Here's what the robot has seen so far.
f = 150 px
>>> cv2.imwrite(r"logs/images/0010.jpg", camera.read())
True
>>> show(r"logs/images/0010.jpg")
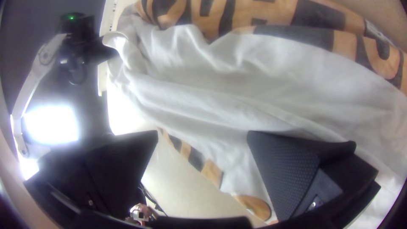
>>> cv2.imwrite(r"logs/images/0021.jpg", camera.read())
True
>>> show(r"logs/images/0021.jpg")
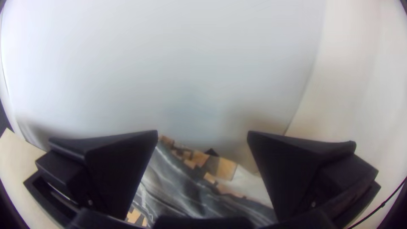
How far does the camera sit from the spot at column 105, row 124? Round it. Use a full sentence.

Measured from the camera, the spot at column 105, row 124 is 0.44 metres away.

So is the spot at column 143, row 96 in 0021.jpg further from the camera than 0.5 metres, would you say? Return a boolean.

False

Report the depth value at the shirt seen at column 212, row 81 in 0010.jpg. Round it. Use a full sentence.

The camera depth at the shirt seen at column 212, row 81 in 0010.jpg is 0.10 metres.

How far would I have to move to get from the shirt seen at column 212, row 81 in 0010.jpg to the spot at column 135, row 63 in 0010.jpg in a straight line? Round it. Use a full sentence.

The Euclidean distance from the shirt seen at column 212, row 81 in 0010.jpg to the spot at column 135, row 63 in 0010.jpg measures 0.09 metres.

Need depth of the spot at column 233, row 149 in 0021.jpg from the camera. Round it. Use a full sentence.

The photo places the spot at column 233, row 149 in 0021.jpg at a depth of 0.59 metres.

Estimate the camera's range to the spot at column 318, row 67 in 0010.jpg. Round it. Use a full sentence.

Relative to the camera, the spot at column 318, row 67 in 0010.jpg sits at a depth of 0.07 metres.

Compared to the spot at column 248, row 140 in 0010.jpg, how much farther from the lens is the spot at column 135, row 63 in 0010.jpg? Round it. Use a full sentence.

The distance from the camera to the spot at column 135, row 63 in 0010.jpg exceeds that to the spot at column 248, row 140 in 0010.jpg by 0.04 metres.

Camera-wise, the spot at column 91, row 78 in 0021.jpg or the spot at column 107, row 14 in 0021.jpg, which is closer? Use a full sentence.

Looking at the spot at column 91, row 78 in 0021.jpg and the spot at column 107, row 14 in 0021.jpg, the camera sits closer to the spot at column 107, row 14 in 0021.jpg.

